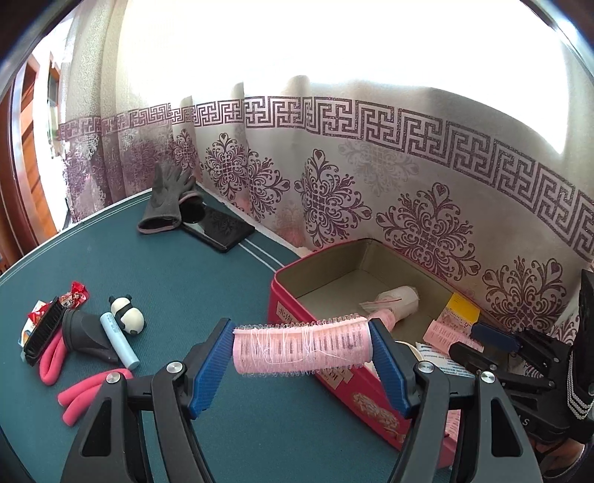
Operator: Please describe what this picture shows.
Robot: A gripper holds a pink bristly roller above a green table with an open red box, a glove and several small items, in front of a patterned curtain.
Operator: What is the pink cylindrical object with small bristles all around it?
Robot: It looks like a pink hair roller.
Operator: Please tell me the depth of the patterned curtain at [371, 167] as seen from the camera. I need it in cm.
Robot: 24.8
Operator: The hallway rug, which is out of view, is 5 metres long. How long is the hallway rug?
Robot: 5 metres
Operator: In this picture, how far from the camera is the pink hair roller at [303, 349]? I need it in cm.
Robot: 10.6
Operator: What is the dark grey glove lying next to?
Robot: A flat black object
